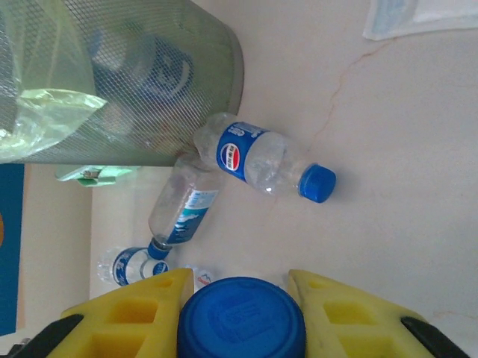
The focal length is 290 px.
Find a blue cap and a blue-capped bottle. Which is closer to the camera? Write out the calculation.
Blue cap: pixel (240, 320), depth ≈ 6.9 cm
Blue-capped bottle: pixel (261, 159), depth ≈ 26.0 cm
Depths: 6.9 < 26.0
Closer to the camera: blue cap
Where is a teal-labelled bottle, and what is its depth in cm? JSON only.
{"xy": [183, 209], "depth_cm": 35.0}
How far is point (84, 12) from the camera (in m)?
0.217
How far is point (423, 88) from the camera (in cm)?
22.0
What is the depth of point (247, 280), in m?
0.080
